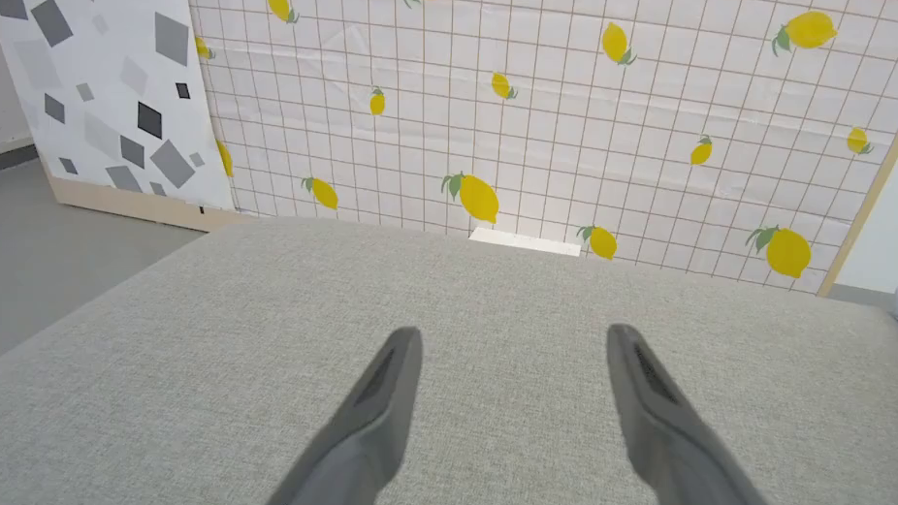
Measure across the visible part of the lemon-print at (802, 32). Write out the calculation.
Real size ≈ 8.8 cm
Edge pixels: (772, 43), (832, 22)
Size in pixels = sqrt((832 - 772)^2 + (43 - 22)^2) = 64 px
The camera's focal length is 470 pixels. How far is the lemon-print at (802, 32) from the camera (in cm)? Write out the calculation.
Distance = focal length * real size / size in pixels = 470 * 8.8 / 64 = 64.6 cm
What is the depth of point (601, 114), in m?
0.817
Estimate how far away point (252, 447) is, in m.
0.224
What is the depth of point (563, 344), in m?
0.302
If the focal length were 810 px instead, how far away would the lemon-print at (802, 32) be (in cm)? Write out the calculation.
Distance = focal length * real size / size in pixels = 810 * 8.8 / 64 = 111.4 cm
